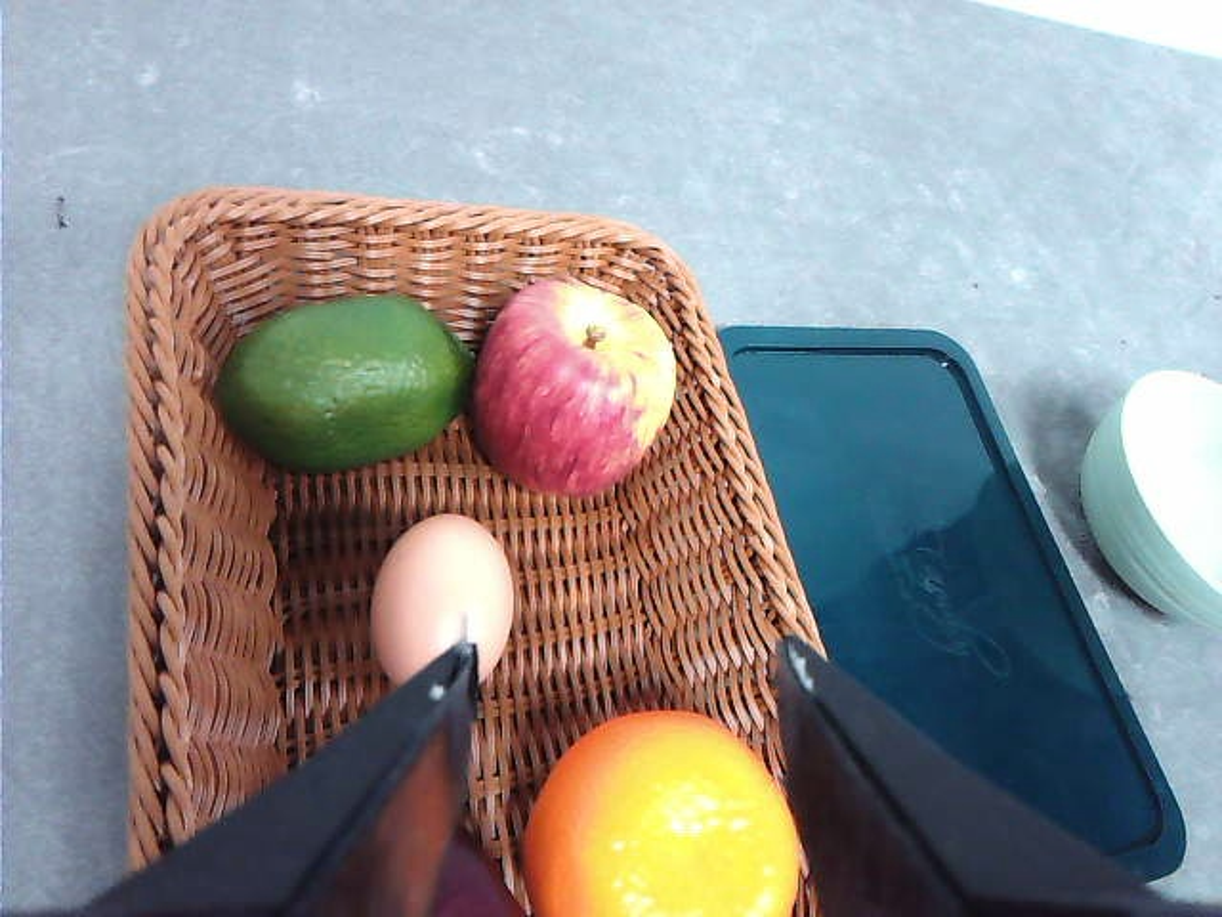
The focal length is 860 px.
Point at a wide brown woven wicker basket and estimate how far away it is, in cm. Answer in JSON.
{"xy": [659, 593], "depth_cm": 32.8}
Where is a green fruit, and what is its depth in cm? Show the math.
Location: (346, 383)
Endpoints: (222, 409), (469, 354)
Span in pixels = √((469 − 222)² + (409 − 354)²) = 253 px
True span ≈ 8.2 cm
Depth = focal length × true span ÷ span in pixels = 860 × 8.2 ÷ 253 = 27.9 cm
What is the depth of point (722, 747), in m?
0.252
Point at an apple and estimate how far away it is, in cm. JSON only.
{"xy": [575, 367], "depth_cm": 28.5}
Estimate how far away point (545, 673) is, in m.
0.305
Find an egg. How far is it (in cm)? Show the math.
Location: (443, 591)
Endpoints: (373, 601), (515, 594)
Span in pixels = √((515 − 373)² + (601 − 594)²) = 142 px
True span ≈ 4.3 cm
Depth = focal length × true span ÷ span in pixels = 860 × 4.3 ÷ 142 = 26.0 cm
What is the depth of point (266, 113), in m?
0.398
